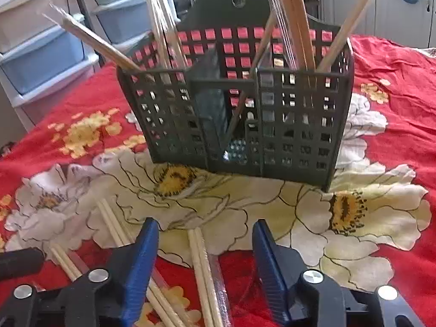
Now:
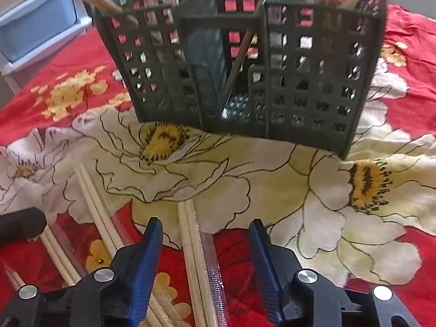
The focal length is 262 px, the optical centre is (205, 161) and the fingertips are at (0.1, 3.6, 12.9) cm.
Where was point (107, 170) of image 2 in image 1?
[126, 204]
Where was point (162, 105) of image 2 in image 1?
[173, 148]
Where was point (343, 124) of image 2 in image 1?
[324, 163]
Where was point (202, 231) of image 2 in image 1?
[209, 252]
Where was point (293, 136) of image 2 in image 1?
[282, 174]
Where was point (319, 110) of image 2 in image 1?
[304, 152]
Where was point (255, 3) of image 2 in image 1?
[250, 61]
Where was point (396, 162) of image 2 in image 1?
[371, 191]
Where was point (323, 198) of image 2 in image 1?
[308, 224]
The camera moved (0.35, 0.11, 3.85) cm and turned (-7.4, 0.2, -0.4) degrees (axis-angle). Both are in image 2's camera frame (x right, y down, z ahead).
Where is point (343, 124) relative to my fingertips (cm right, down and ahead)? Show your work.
Match in image 1: (324, 163)
Lens distortion: too large to triangulate
Estimated depth ≈ 14.9 cm
Right of the camera ≈ 8.8 cm
Down from the camera ≈ -2.4 cm
Offset = (right, down, depth) − fingertips = (8.8, -2.4, 14.9) − (0.1, 3.6, 12.9) = (8.7, -6.0, 2.0) cm
Between the fingers? no
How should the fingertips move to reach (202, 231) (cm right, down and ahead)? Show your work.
Match in image 1: (209, 252)
Lens distortion: too large to triangulate
Estimated depth ≈ 15.1 cm
Right of the camera = (x − centre x) × depth / focal length = (202 − 205) × 15.1 / 262 = -0.2 cm
Down from the camera = (y − centre y) × depth / focal length = (231 − 161) × 15.1 / 262 = 4.0 cm
Offset = (right, down, depth) − fingertips = (-0.2, 4.0, 15.1) − (0.1, 3.6, 12.9) = (-0.3, 0.4, 2.2) cm
Between the fingers? no
